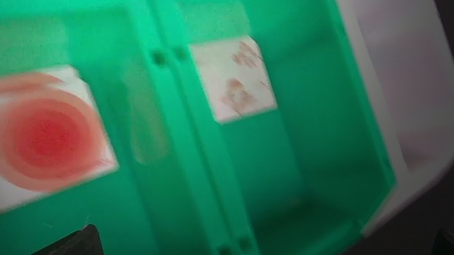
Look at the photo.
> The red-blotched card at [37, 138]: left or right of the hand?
left
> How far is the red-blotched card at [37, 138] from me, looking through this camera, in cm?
about 18.2 centimeters
